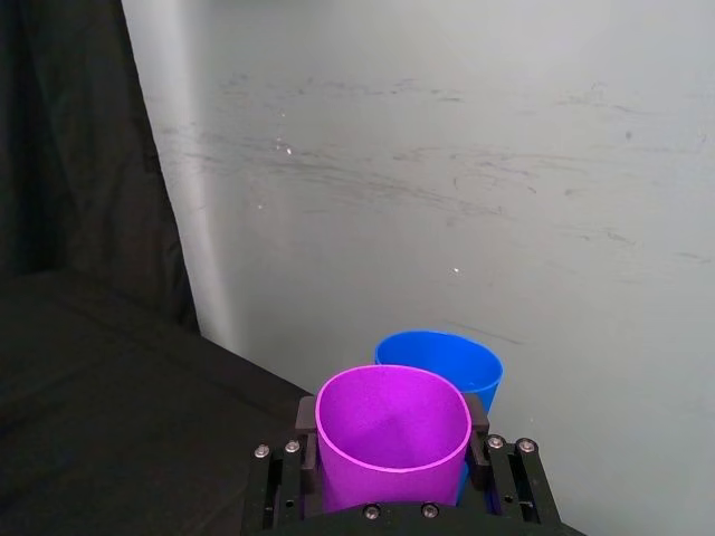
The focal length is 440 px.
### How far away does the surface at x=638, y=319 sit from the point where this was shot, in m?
about 0.522 m

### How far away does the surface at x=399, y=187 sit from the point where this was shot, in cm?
about 64.9 cm

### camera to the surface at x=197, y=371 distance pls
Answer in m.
about 0.491 m

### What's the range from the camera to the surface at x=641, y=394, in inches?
about 21.7 in

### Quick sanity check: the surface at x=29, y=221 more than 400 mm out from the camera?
yes

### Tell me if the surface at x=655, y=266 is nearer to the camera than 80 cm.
yes

